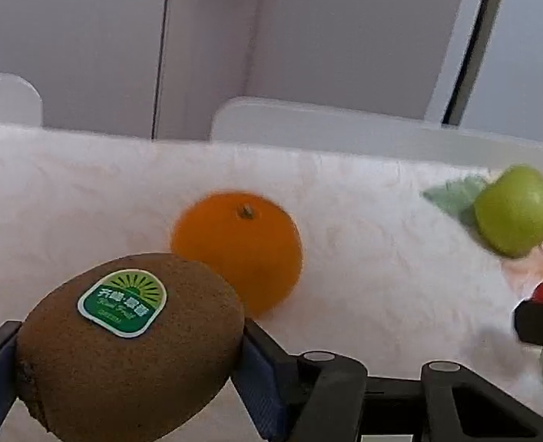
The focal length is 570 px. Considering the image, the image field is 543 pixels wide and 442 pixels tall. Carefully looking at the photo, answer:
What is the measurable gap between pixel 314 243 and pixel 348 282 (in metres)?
0.03

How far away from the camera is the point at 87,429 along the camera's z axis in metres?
0.12

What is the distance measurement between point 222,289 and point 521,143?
317mm

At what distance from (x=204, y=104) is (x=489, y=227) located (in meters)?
1.04

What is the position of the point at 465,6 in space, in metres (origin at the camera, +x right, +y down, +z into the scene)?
(0.152, -0.154, 0.390)

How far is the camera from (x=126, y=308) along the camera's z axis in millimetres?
123

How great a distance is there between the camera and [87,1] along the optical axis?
3.559 feet

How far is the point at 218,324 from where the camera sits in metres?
0.13

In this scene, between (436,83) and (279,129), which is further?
(436,83)

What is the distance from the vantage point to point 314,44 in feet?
2.50

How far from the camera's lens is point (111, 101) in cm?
124.9

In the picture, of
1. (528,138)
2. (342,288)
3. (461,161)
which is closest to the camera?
(342,288)

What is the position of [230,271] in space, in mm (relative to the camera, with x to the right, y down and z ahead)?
(-16, 20, 230)

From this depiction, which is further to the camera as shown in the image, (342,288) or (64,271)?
(342,288)

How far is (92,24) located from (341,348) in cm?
106.8

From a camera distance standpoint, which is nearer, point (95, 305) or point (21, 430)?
point (95, 305)

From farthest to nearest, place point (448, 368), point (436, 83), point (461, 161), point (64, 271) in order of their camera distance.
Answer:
point (436, 83) > point (461, 161) > point (64, 271) > point (448, 368)

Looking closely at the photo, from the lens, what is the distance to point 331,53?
68.9 centimetres

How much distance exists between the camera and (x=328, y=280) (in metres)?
0.28

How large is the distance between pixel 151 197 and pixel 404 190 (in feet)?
0.53

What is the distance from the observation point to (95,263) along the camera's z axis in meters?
0.26

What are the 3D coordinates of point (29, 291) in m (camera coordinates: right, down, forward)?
(-0.104, 0.032, 0.231)
